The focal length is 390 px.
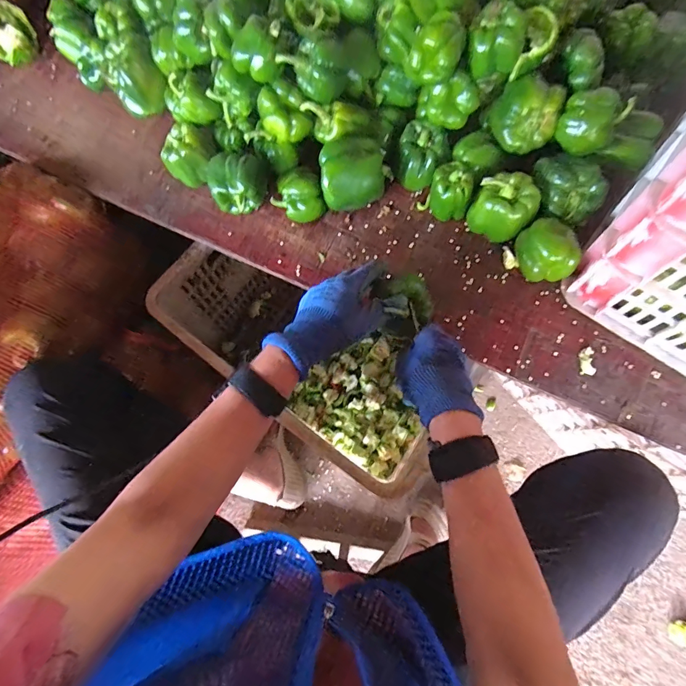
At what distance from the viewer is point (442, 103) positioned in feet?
1.695

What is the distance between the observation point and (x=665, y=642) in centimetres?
68.7

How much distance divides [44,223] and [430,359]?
0.627 metres

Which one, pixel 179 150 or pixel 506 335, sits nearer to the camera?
pixel 506 335

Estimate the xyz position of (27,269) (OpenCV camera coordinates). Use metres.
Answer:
(-0.478, -0.112, 0.596)

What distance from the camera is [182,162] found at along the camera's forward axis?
0.583 metres

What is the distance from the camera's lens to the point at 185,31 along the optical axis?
553 mm

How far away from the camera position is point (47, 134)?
0.689m

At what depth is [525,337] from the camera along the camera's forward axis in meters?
0.512

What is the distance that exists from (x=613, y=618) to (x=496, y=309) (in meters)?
0.635

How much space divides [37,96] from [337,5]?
22.58 inches

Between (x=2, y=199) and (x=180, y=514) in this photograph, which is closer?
(x=180, y=514)

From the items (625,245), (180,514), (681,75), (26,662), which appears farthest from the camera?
(681,75)

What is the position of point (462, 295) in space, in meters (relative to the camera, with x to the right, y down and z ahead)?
(0.164, -0.065, 0.539)

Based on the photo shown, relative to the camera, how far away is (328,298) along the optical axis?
434 mm

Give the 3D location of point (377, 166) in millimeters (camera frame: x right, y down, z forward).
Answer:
(46, -239, 532)

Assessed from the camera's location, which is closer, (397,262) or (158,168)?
(397,262)

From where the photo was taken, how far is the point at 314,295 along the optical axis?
0.441 metres

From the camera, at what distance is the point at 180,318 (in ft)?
2.429

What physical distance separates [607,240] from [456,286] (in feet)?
0.579

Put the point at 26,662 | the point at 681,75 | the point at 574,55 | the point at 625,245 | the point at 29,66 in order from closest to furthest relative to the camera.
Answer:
the point at 26,662, the point at 625,245, the point at 574,55, the point at 681,75, the point at 29,66

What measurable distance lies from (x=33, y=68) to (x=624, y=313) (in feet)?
3.459

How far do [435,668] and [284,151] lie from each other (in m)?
0.654
